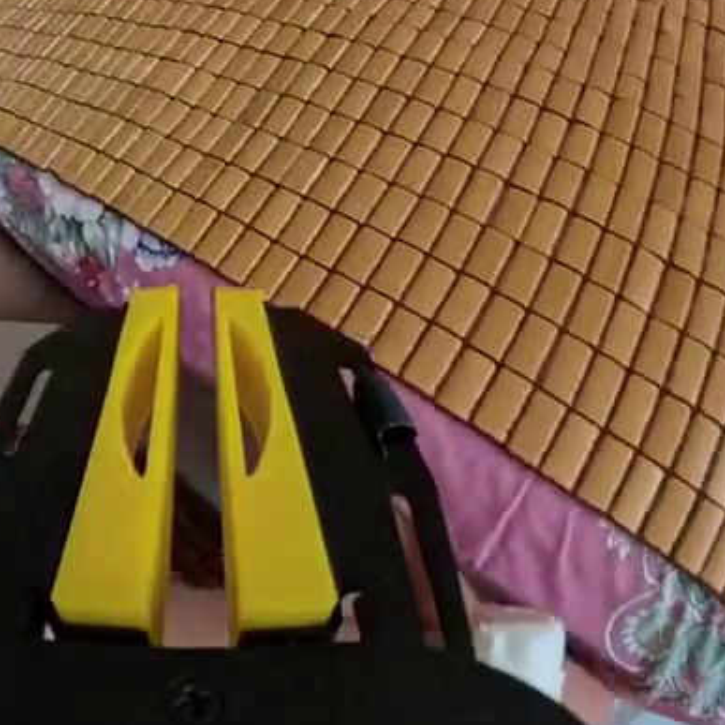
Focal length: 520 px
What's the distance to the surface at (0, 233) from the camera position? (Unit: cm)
47.0 centimeters.
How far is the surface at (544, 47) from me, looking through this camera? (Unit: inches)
14.3 inches.
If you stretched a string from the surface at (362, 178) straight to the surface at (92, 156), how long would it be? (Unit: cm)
22.3 centimeters.
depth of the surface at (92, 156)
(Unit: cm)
36.1 centimeters.
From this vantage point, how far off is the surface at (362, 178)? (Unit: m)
0.332 meters.
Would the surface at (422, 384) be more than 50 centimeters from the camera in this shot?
No.
